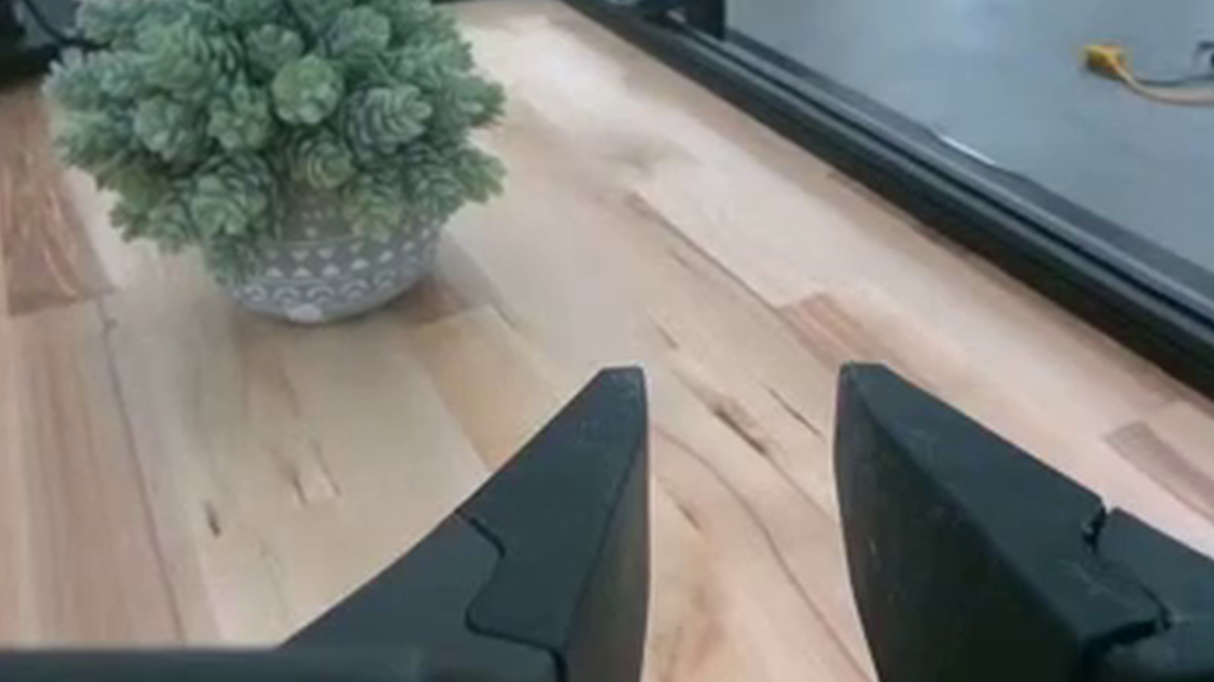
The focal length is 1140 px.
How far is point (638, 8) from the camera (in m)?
0.705
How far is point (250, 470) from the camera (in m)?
0.358
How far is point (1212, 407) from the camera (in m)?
0.383
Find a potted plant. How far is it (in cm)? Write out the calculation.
Position in the image: (274, 99)
Endpoints: (112, 212), (459, 38)
Apparent span = sqrt((459 - 112)^2 + (212 - 38)^2) = 388 px
True span: about 13.2 cm
Distance = focal length * true span / apparent span = 1140 * 13.2 / 388 = 38.8 cm
